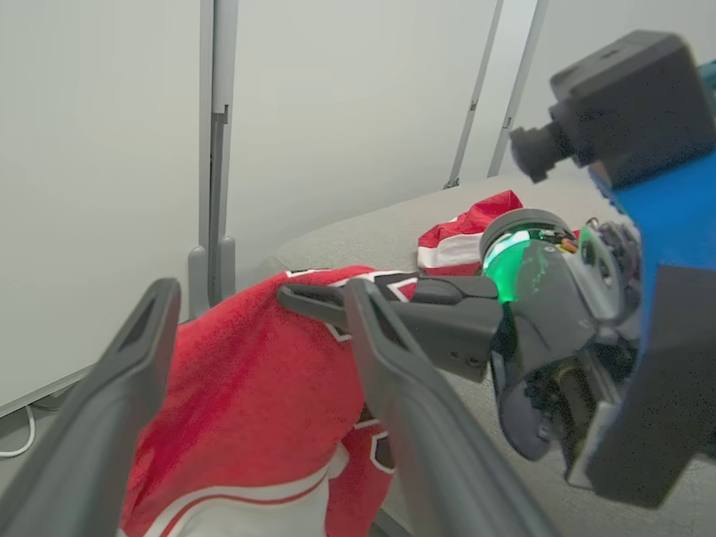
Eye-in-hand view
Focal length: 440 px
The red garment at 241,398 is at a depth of 18.2 centimetres.
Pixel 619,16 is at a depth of 125.0 centimetres.
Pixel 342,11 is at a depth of 87.2 centimetres.
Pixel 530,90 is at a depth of 144.3 centimetres.
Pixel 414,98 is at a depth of 123.5 centimetres.
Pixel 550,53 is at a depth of 137.7 centimetres.
